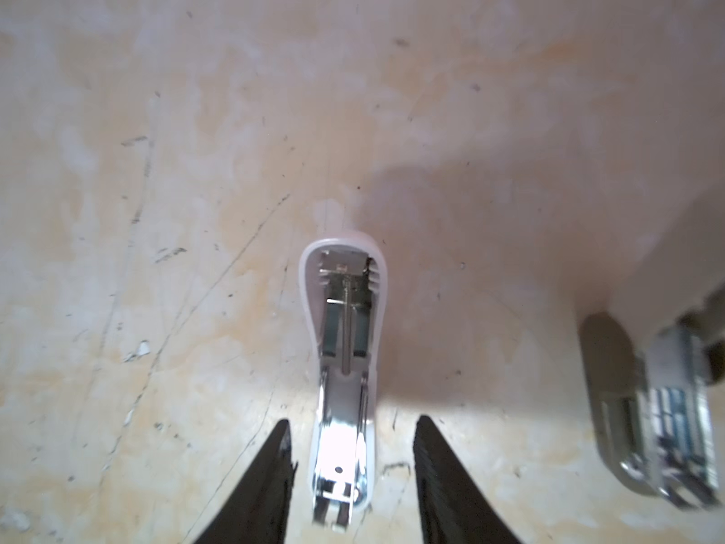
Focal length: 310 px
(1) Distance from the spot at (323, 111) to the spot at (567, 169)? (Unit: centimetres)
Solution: 9.8 cm.
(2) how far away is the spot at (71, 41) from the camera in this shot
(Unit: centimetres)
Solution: 13.5 cm.
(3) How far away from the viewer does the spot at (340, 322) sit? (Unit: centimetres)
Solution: 11.0 cm.
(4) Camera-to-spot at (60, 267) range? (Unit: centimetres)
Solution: 14.4 cm.
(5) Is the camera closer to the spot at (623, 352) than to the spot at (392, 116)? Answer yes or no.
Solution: Yes.
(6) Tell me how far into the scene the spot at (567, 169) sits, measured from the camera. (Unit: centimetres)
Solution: 11.7 cm.
